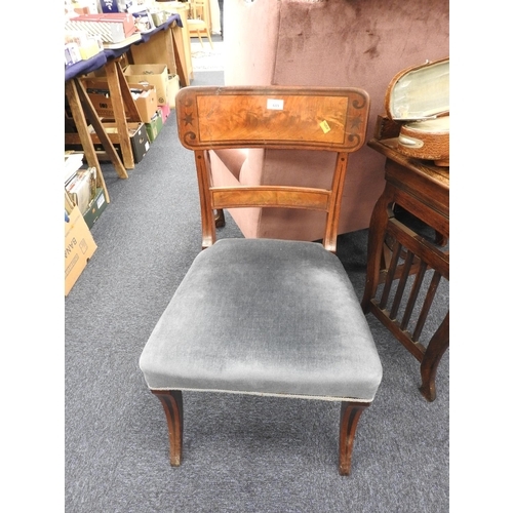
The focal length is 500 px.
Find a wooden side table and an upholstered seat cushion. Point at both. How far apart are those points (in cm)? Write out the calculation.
Wooden side table: pixel (408, 253), depth ≈ 125.5 cm
Upholstered seat cushion: pixel (267, 327), depth ≈ 95.9 cm
Gap in the image plane ≈ 38.9 cm
Depth gap = 125.5 − 95.9 = 29.6 cm
Distance = √(gap in the image plane² + depth gap²) = √(38.9² + 29.6²) = 48.9 cm
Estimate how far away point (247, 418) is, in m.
1.23
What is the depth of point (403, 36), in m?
1.18
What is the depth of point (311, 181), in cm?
133.8
